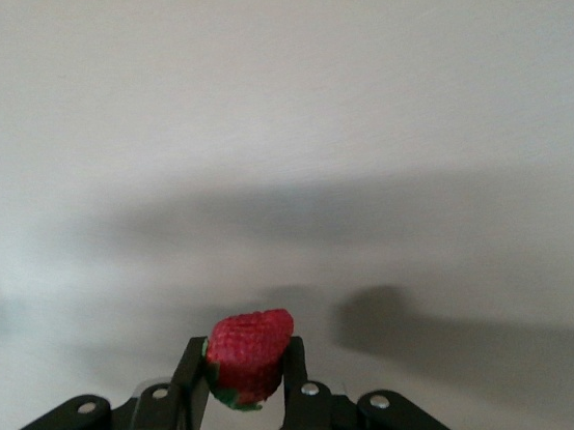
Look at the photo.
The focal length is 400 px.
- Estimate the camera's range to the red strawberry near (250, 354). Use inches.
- around 5.5 in
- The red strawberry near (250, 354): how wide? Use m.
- around 0.028 m
